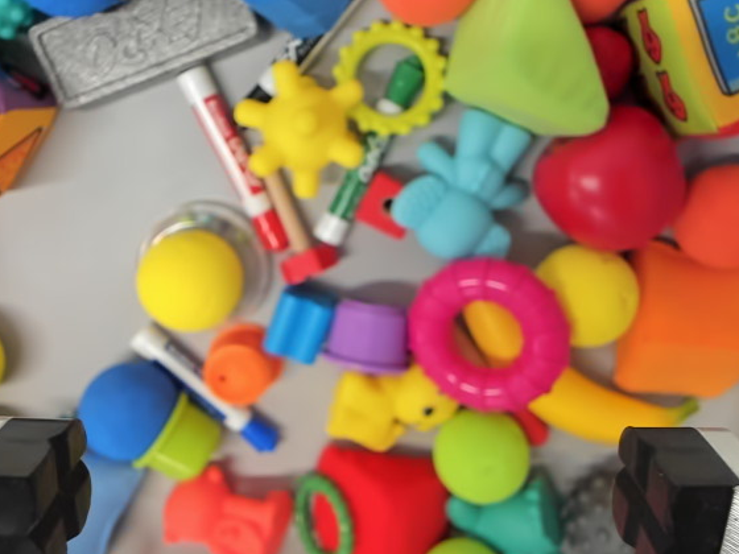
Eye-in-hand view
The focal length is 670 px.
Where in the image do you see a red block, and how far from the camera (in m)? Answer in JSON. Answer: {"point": [391, 500], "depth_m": 0.433}
